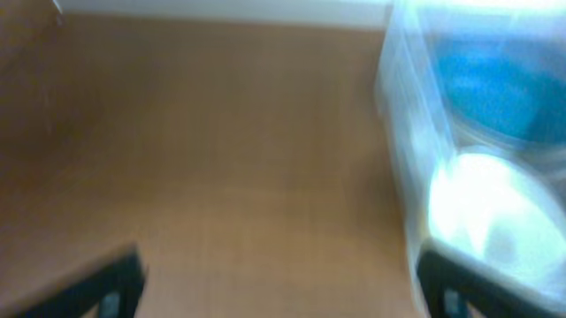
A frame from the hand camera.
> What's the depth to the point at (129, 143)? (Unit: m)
~0.378 meters
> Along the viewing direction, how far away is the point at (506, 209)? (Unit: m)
~0.282 meters
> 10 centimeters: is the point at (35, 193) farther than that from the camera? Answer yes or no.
yes
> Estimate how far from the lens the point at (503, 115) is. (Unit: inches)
~14.9 inches
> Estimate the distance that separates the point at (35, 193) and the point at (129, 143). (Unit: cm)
~11.8 centimeters
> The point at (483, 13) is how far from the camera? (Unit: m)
~0.391 meters
